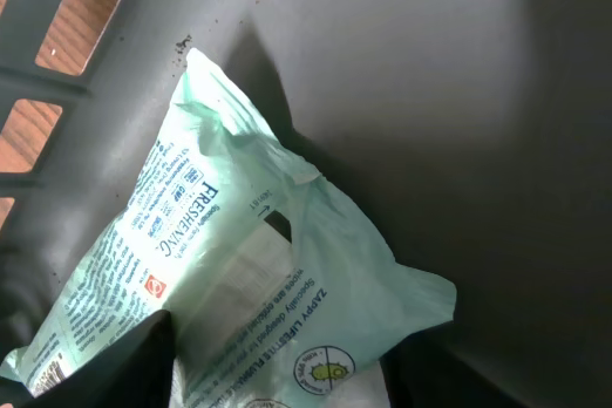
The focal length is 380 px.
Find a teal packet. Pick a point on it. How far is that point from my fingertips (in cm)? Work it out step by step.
Where the fingertips would meet: pixel (273, 332), depth ≈ 9.5 cm
Teal packet: pixel (239, 245), depth ≈ 8.2 cm
Ahead = object depth − fingertip depth = 8.2 − 9.5 = -1.3 cm
Right of the fingertips ≈ -0.7 cm
Down from the fingertips ≈ -2.3 cm
Straight-line distance = √(ahead² + right² + down²) = √((-1.3)² + (-0.7)² + (-2.3)²) = 2.7 cm
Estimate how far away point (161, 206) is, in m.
0.088
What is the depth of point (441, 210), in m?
0.090
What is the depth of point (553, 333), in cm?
8.3
